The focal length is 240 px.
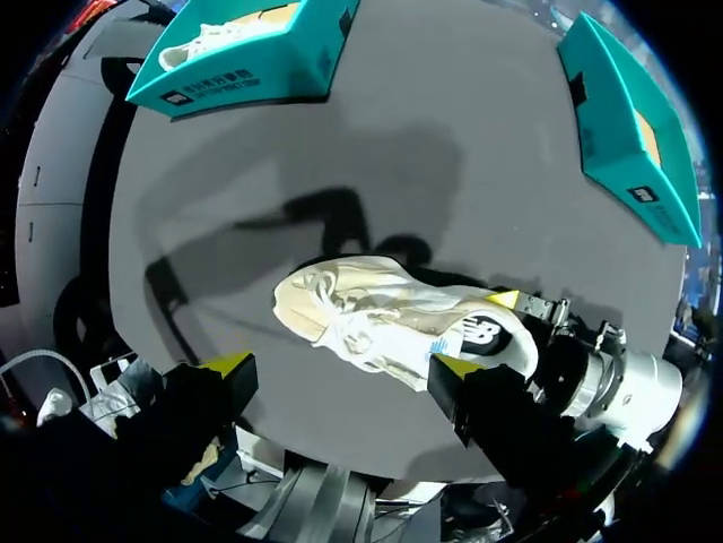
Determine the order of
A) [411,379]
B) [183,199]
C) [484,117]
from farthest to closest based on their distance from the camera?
1. [183,199]
2. [484,117]
3. [411,379]

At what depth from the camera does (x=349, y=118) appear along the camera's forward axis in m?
0.271

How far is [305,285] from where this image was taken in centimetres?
24.8

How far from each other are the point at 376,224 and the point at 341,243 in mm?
49

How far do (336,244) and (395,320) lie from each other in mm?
135

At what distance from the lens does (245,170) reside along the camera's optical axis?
30.9 centimetres

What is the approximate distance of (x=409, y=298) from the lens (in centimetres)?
21.6

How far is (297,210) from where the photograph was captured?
0.300 meters

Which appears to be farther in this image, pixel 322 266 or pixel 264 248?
pixel 264 248

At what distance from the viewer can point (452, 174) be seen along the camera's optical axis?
256 mm

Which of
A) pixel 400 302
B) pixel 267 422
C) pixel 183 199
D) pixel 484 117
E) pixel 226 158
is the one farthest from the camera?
pixel 267 422

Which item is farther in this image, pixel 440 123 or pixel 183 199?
pixel 183 199

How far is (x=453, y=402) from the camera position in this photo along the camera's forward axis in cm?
8.3

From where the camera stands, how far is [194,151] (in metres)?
0.326

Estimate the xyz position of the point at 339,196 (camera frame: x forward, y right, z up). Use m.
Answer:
(0.287, -0.015, 0.091)

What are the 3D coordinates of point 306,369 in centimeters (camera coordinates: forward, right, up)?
(32.9, -6.6, -14.8)

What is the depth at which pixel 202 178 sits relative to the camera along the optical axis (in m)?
0.327

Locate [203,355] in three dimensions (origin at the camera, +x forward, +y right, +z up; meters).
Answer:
(0.374, -0.283, -0.165)

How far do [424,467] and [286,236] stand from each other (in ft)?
1.545

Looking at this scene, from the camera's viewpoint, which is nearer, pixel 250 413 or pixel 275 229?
pixel 275 229

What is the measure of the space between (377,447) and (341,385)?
0.493 feet

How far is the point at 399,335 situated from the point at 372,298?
0.049m

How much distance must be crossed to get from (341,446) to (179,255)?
1.490ft
